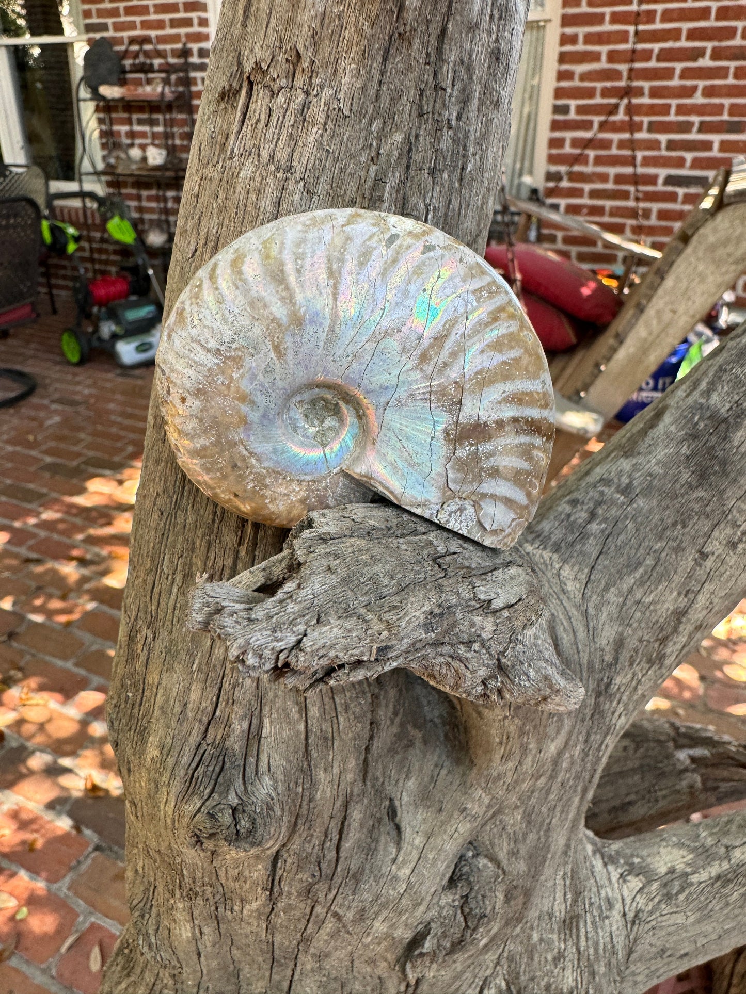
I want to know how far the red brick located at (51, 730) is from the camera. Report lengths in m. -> about 2.81 m
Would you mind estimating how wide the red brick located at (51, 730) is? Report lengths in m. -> about 0.10 m
